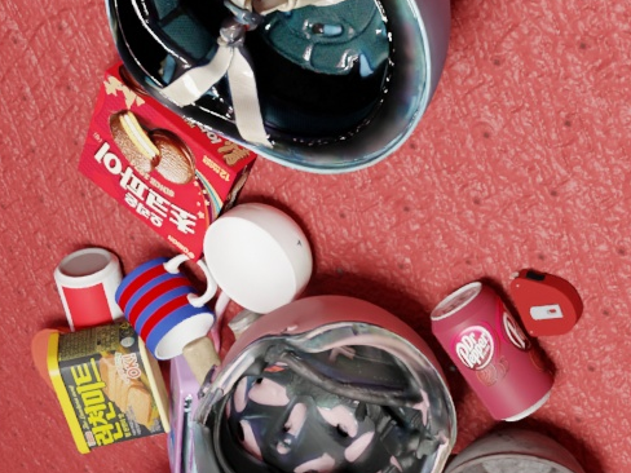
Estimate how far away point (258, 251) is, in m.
1.084
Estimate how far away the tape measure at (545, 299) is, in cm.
98.5
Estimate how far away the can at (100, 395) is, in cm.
127.2
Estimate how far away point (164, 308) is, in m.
1.163
